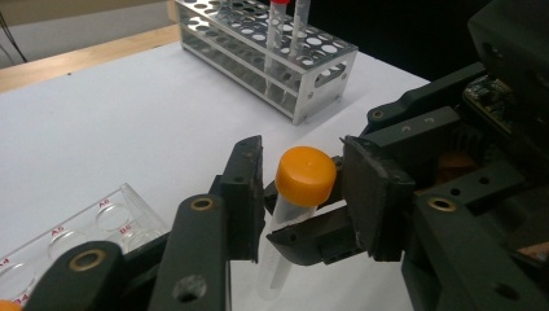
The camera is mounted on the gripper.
the orange cap at pixel (306, 174) depth: 4 inches
the point at (180, 125) depth: 13 inches
depth to the point at (106, 46): 18 inches
dist the orange cap at pixel (306, 174) to the point at (522, 185): 3 inches
distance from the point at (360, 293) to the point at (290, 219): 5 inches
